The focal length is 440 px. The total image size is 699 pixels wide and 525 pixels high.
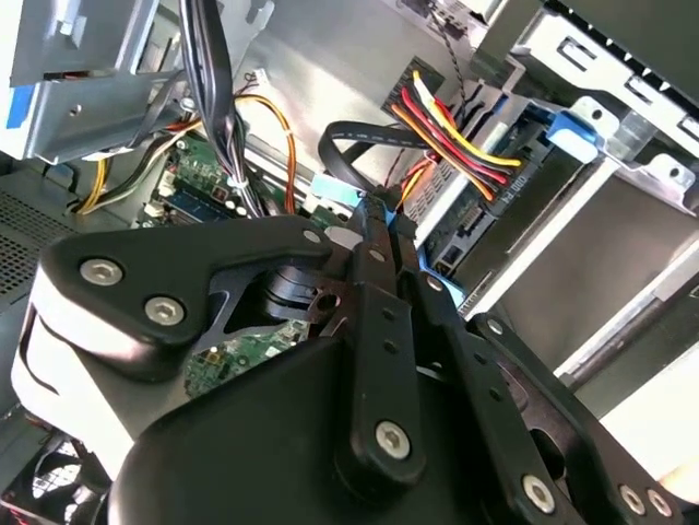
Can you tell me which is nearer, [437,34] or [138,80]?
[138,80]

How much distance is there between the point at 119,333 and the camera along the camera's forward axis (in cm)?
6.5

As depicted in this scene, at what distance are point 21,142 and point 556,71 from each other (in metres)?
0.190

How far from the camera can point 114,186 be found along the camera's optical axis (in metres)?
0.323

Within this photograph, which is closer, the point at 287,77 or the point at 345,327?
the point at 345,327

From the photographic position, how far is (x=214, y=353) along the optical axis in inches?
14.96

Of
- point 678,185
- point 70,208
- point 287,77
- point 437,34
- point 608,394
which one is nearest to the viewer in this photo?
point 678,185

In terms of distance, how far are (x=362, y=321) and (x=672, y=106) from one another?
0.396ft

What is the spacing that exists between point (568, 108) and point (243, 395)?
13.8 centimetres

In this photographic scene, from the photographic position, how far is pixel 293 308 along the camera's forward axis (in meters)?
0.111

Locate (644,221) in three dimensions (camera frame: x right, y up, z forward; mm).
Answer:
(140, 18, 203)

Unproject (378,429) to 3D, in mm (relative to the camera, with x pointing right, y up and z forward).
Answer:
(5, -25, 64)

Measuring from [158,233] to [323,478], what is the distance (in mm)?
56

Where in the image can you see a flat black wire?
(350, 136)

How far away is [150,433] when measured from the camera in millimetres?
57

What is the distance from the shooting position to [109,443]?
6.6 centimetres

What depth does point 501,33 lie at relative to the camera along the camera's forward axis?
0.418 feet

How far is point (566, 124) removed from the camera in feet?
0.479
